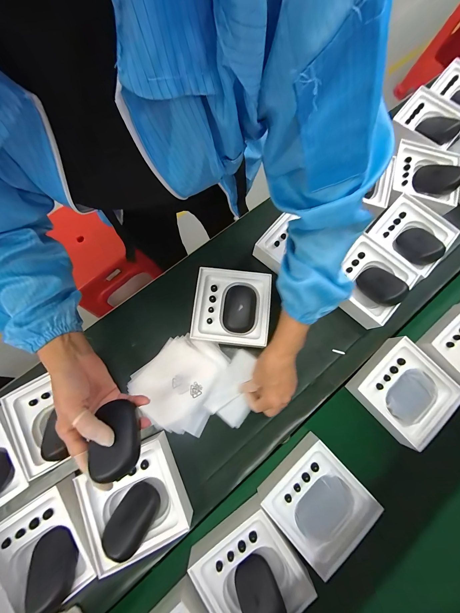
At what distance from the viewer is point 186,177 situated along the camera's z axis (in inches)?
9.89

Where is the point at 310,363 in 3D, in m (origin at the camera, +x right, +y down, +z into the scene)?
(0.153, 0.108, 0.455)

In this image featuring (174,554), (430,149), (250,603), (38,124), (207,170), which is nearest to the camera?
(38,124)

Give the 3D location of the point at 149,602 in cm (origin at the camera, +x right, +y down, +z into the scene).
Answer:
(-12.2, 44.7, 36.5)

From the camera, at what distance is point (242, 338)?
42.7cm

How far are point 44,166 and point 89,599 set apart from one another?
0.587m

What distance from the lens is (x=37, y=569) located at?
0.336 metres

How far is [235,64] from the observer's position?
0.136 meters

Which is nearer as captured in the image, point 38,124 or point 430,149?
point 38,124

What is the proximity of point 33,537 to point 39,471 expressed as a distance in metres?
0.091

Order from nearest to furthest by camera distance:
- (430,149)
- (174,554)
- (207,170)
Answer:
(207,170) → (174,554) → (430,149)

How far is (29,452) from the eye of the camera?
0.372 m

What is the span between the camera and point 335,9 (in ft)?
0.427

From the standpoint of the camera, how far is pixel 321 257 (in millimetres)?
304

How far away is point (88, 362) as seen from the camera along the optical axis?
31.7cm

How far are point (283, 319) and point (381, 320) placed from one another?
8.13 inches

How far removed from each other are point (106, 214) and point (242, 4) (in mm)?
409

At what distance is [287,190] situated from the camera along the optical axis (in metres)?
0.316

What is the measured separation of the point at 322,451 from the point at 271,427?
8.6 centimetres

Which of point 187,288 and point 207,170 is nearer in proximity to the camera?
point 207,170

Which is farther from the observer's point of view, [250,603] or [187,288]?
[187,288]

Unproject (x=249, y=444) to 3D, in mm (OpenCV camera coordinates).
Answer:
(34, 242, 422)

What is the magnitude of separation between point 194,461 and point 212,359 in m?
0.178
